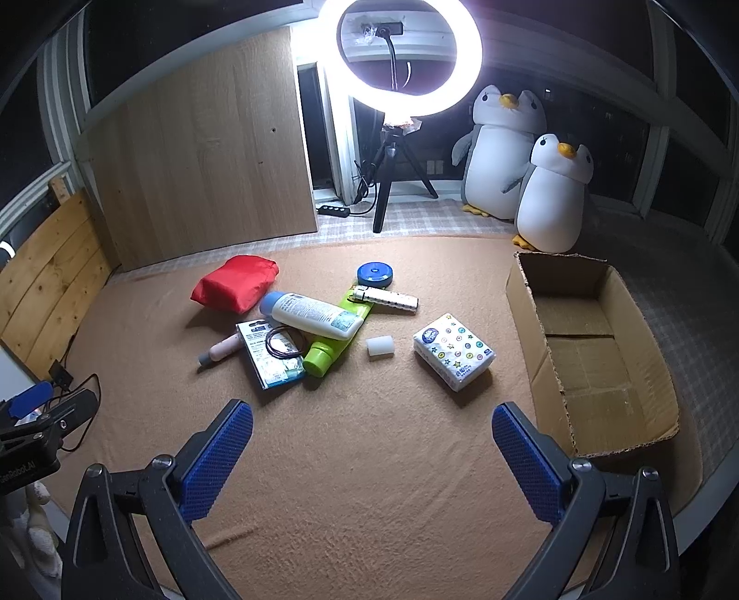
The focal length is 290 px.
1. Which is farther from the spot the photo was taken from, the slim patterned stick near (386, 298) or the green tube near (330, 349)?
The slim patterned stick.
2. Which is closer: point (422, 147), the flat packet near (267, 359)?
The flat packet near (267, 359).
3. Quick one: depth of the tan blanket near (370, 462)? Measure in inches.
9.5 inches.
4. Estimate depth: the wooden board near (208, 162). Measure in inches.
16.3 inches.
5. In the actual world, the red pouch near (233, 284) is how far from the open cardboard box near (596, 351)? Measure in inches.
19.5 inches.
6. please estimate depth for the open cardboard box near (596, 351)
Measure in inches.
11.0 inches.
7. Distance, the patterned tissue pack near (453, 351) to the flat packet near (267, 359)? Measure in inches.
8.0 inches.
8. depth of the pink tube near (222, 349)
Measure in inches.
12.8 inches.
